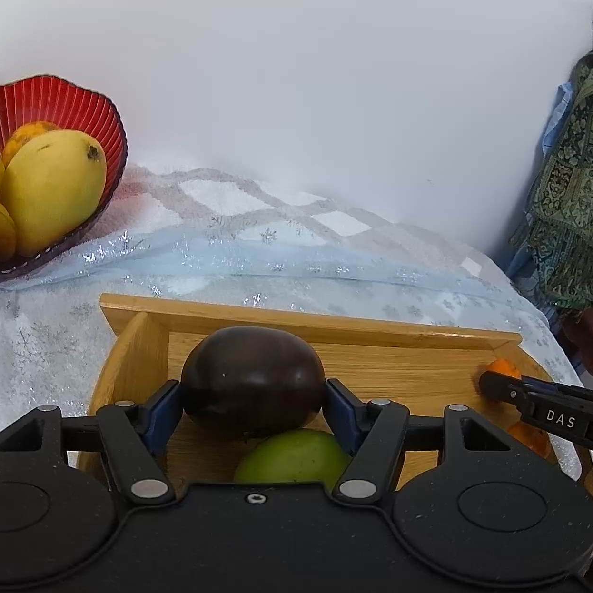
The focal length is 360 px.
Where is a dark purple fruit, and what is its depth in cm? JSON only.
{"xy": [253, 381], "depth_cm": 12.3}
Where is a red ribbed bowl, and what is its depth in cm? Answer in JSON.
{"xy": [20, 100], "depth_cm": 25.9}
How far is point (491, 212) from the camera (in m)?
0.583
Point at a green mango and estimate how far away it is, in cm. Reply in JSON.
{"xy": [296, 457], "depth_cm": 11.8}
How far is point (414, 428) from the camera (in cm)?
9.2
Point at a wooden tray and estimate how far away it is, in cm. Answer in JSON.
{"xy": [305, 324], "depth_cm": 23.1}
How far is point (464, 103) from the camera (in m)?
0.429
